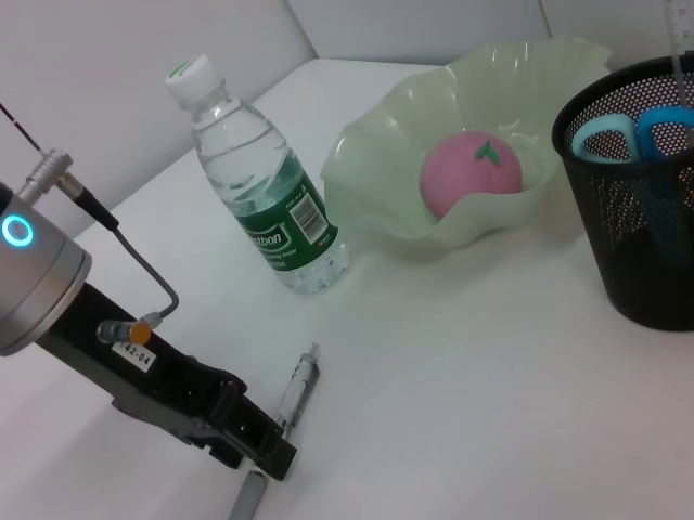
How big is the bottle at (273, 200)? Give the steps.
Actual size ≈ 17.9 cm
Edges: (182, 64), (330, 285)
Apparent size = sqrt((330 - 182)^2 + (285 - 64)^2) = 266 px
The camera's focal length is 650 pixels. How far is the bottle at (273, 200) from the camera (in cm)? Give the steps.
Depth = focal length * actual size / apparent size = 650 * 17.9 / 266 = 43.7 cm
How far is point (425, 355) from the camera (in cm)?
38.4
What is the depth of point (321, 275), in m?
0.472
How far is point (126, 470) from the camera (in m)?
0.431
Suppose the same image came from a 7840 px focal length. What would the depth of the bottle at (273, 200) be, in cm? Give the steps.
Depth = focal length * actual size / apparent size = 7840 * 17.9 / 266 = 527.6 cm
